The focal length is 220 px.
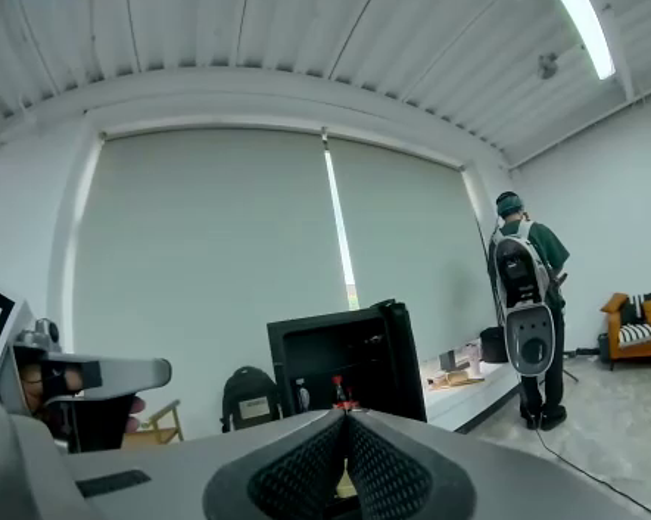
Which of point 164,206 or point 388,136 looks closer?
point 164,206

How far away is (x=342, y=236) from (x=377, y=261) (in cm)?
31.6

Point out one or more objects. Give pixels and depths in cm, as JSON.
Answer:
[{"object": "bottle", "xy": [338, 391], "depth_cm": 65.1}]

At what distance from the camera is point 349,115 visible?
175.2 cm

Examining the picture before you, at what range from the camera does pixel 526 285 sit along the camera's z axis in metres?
1.094

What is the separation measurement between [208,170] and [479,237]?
2596 mm

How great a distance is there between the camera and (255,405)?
914mm

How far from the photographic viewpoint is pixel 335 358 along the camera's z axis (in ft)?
2.812

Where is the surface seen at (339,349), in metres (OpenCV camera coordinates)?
(0.054, 0.369, 0.865)

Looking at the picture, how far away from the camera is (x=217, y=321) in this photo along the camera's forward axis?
1.162 metres

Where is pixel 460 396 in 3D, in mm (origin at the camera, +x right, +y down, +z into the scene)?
(941, 945, 1205)

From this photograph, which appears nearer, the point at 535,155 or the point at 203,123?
the point at 203,123

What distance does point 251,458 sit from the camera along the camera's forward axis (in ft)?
0.182

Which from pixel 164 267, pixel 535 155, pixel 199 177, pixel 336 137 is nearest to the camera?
pixel 164 267

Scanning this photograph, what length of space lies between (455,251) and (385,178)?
0.951m

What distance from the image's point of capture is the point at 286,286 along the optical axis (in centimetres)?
134.4

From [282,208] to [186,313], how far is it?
2.834 feet

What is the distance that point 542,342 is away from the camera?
0.942 m
